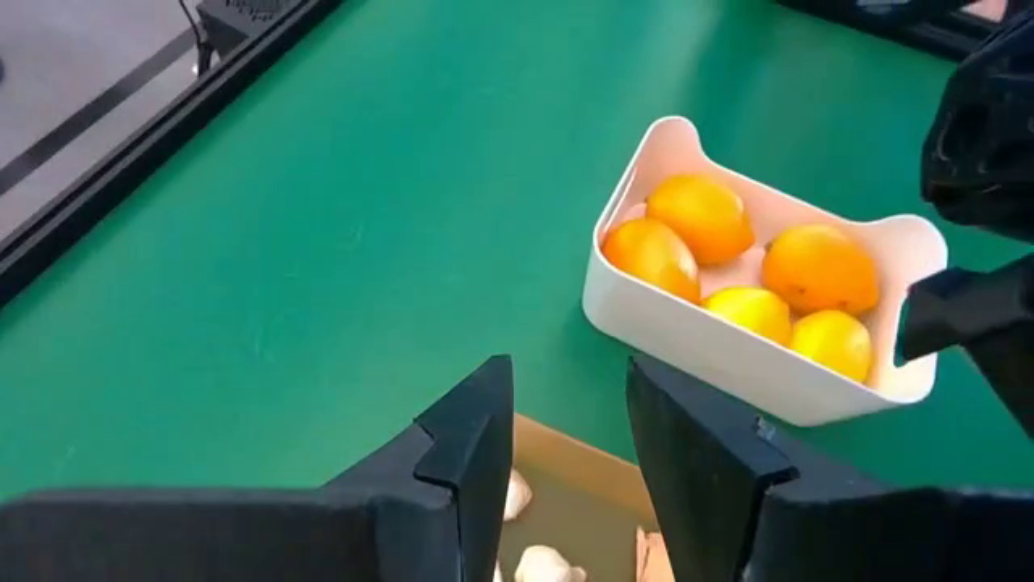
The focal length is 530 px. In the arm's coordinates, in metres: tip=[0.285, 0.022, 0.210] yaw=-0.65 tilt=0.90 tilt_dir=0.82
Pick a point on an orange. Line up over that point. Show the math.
Orange: at (690, 202)
Going straight down, the gripper lands at: (492, 526)
Error right in the picture ≈ 0.123 m
Error up in the picture ≈ 0.192 m
Picture right, in the arm's axes = (cos(yaw), sin(yaw)) = (cos(-0.65), sin(-0.65)) = (0.796, -0.605)
Picture up, in the arm's axes = (-sin(yaw), cos(yaw)) = (0.605, 0.796)
Move = error right * picture right + error up * picture up = 0.123 * (0.796, -0.605) + 0.192 * (0.605, 0.796) = (0.214, 0.078) m
Goal = tip + move = (0.285, 0.022) + (0.214, 0.078) = (0.499, 0.100) m
Length of the move = sqrt(0.214^2 + 0.078^2) = 0.228 m
Lined up before the move (within 0.02 m)? 0.228 >= 0.02, so no
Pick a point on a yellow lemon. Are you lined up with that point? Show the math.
Yellow lemon: at (748, 306)
Going straight down, the gripper lands at: (492, 526)
Error right in the picture ≈ 0.148 m
Error up in the picture ≈ 0.118 m
Picture right, in the arm's axes = (cos(yaw), sin(yaw)) = (cos(-0.65), sin(-0.65)) = (0.796, -0.605)
Picture up, in the arm's axes = (-sin(yaw), cos(yaw)) = (0.605, 0.796)
Move = error right * picture right + error up * picture up = 0.148 * (0.796, -0.605) + 0.118 * (0.605, 0.796) = (0.189, 0.004) m
Goal = tip + move = (0.285, 0.022) + (0.189, 0.004) = (0.474, 0.026) m
Length of the move = sqrt(0.189^2 + 0.004^2) = 0.189 m
Lined up (within 0.02 m)? 0.189 >= 0.02, so no
